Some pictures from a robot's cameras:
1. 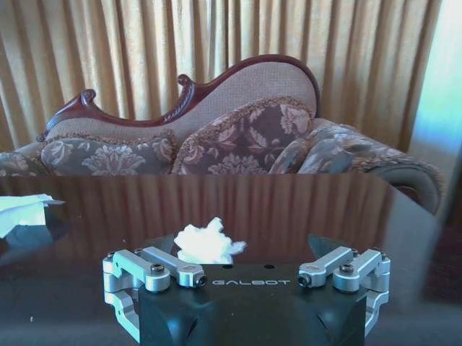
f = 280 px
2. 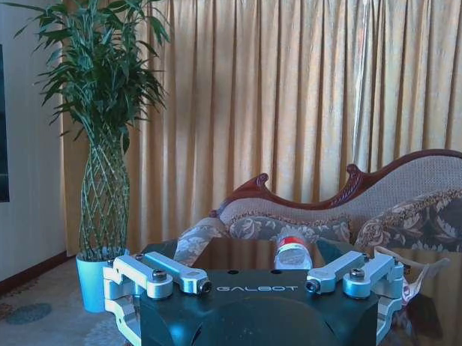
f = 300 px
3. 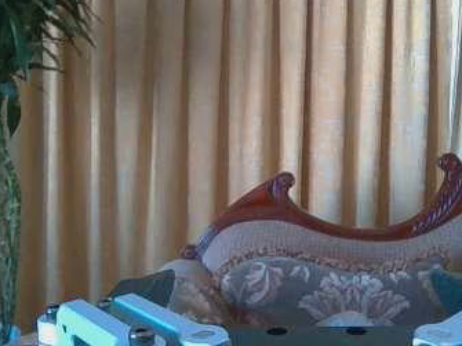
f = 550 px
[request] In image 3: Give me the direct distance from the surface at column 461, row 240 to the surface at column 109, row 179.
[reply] It's about 1.49 meters.
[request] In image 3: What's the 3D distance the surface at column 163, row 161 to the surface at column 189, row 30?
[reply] Estimated: 0.59 meters.
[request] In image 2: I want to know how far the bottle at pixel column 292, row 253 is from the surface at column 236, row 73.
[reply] It comes to 2.14 meters.
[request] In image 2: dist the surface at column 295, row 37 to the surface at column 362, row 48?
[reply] Somewhere around 0.52 meters.
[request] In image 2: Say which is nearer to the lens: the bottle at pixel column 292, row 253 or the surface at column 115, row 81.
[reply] The bottle at pixel column 292, row 253 sits closer.
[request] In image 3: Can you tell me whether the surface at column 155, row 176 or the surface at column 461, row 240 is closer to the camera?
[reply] The surface at column 461, row 240 is closer.
